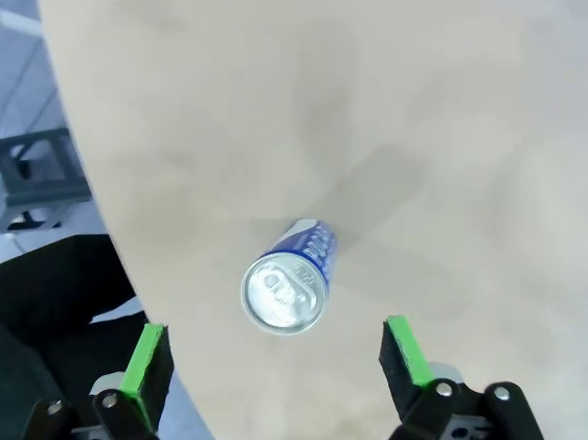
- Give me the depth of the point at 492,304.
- around 13.0 inches
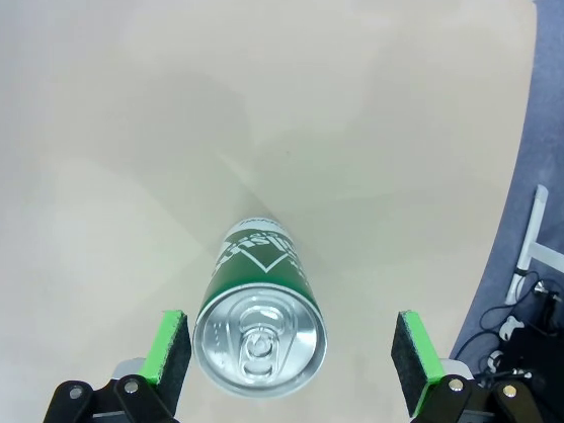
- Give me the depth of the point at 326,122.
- around 10.0 inches
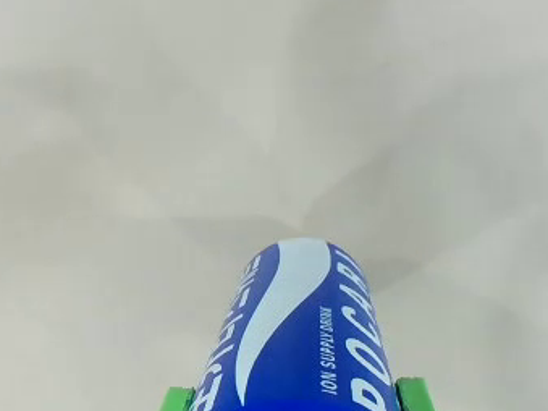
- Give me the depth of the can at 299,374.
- around 4.4 inches
